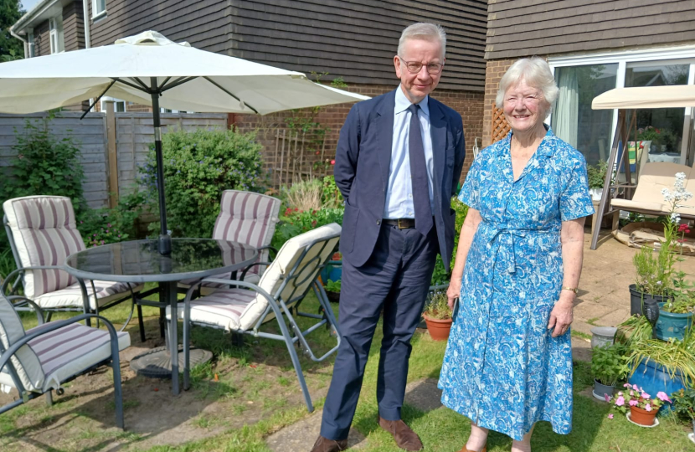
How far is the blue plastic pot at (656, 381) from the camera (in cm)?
306.8
